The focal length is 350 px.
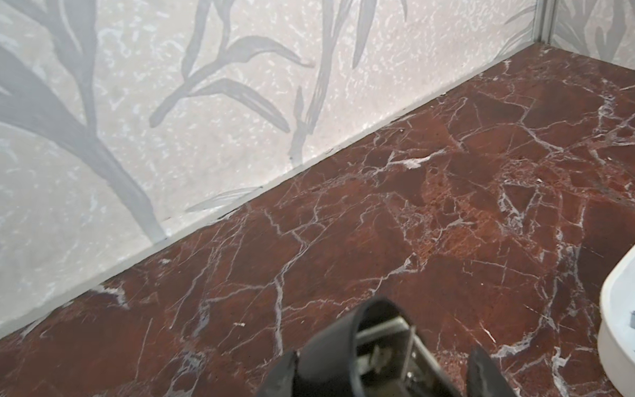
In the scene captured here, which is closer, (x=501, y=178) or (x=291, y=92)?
(x=501, y=178)

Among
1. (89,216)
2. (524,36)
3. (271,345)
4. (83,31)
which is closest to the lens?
(271,345)

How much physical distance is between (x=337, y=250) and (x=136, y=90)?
276 mm

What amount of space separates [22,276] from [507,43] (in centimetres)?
84.0

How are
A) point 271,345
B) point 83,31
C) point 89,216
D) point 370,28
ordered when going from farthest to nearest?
point 370,28, point 89,216, point 83,31, point 271,345

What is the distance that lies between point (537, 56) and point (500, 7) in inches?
4.59

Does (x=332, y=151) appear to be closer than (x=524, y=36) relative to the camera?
Yes

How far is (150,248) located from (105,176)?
0.344 ft

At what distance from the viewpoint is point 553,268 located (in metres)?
0.33

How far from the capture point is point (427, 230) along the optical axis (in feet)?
1.31

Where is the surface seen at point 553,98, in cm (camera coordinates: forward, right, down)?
(50.9, 38.4, -15.1)

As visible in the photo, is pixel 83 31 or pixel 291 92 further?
pixel 291 92

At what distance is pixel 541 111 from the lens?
494 mm

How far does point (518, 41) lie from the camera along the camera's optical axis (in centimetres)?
68.1

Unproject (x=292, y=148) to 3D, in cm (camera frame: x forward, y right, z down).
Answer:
(55.5, -3.3, -7.3)

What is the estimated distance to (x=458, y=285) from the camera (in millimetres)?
343

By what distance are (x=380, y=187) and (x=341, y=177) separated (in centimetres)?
6.0

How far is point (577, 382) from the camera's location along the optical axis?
0.853 feet

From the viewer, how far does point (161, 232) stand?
52.2 centimetres

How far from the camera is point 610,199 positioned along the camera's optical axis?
358 mm

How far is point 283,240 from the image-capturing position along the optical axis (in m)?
0.45

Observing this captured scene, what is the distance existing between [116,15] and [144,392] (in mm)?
335

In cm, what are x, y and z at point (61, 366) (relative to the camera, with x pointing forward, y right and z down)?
(40.9, -23.8, 14.7)
